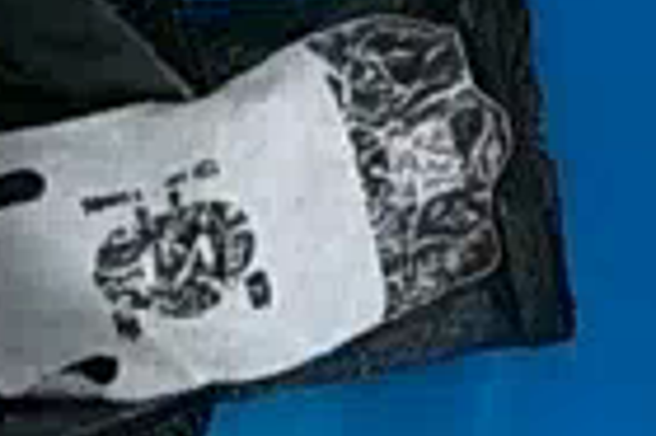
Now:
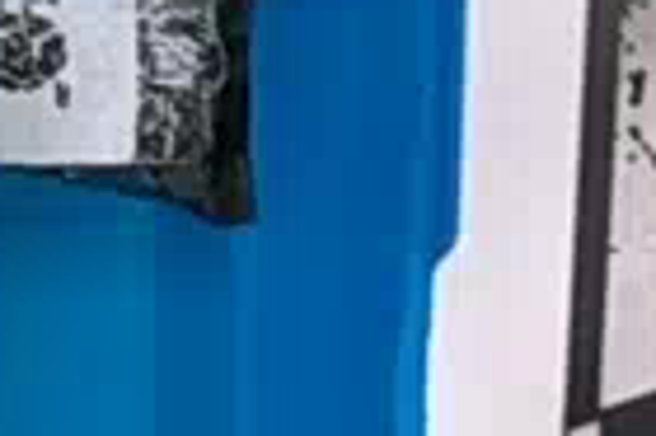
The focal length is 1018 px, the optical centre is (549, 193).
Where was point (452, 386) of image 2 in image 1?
out of view
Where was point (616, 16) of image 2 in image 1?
out of view
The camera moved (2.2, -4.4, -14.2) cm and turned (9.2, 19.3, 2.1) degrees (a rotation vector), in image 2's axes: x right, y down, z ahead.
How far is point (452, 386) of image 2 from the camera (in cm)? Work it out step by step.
Match in image 1: out of view, so can't triangulate
Estimated depth: about 45.0 cm
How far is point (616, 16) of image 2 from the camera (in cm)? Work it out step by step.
Match in image 1: out of view, so can't triangulate
Estimated depth: about 191.3 cm
